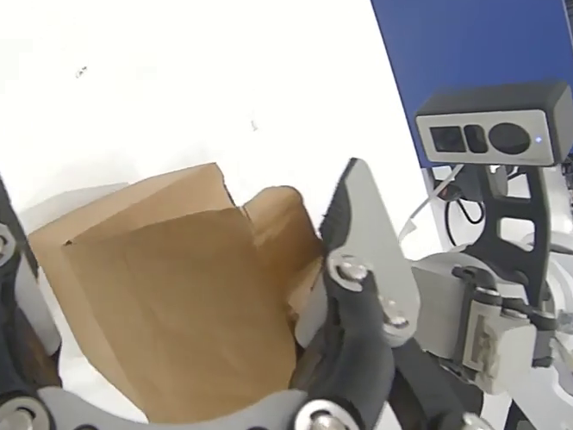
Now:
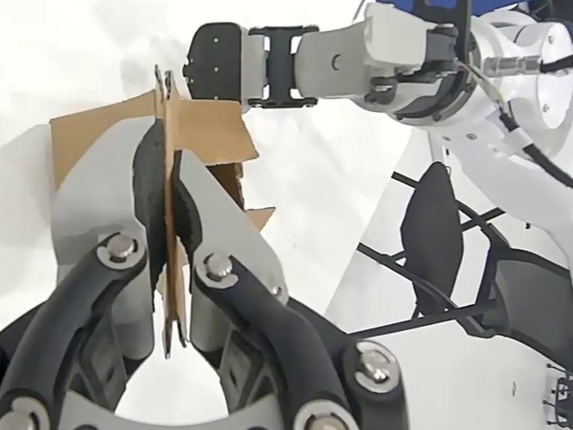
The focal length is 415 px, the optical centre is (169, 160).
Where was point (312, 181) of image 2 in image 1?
hidden
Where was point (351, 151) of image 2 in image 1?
hidden
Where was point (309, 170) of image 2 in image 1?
hidden
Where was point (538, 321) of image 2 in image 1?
out of view
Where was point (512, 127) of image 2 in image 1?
out of view
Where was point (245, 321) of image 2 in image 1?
on the gripper
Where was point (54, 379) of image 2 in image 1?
on the gripper
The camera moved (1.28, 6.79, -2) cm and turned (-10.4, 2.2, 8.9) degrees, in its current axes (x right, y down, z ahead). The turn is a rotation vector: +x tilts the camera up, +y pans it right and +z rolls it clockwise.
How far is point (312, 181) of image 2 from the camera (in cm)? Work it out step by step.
In image 1: hidden, so can't triangulate
Depth by eye ≈ 44.3 cm
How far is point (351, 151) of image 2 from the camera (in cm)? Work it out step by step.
In image 1: hidden, so can't triangulate
Depth by eye ≈ 50.0 cm
